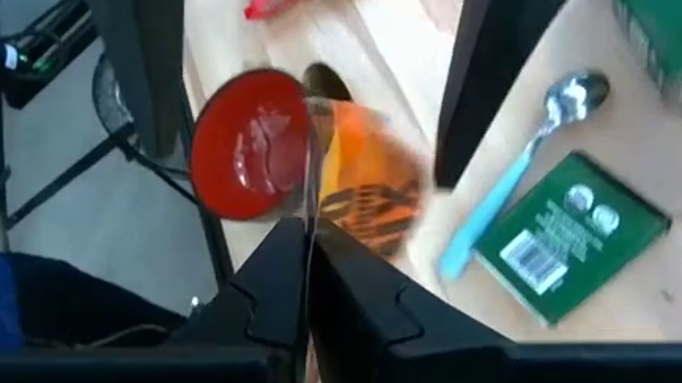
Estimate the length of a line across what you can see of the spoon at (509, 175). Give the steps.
Physical size ≈ 14.8 cm
Edge pixels: (439, 260), (596, 71)
Apparent size = √((596 − 439)² + (260 − 71)²) = 246 px
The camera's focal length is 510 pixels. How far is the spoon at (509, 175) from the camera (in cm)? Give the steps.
Distance = focal length × physical size ÷ apparent size = 510 × 14.8 ÷ 246 = 30.7 cm
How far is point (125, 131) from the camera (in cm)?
131.5
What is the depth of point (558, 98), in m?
0.31
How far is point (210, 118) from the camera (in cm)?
39.5
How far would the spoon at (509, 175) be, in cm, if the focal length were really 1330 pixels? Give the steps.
Distance = focal length × physical size ÷ apparent size = 1330 × 14.8 ÷ 246 = 80.0 cm
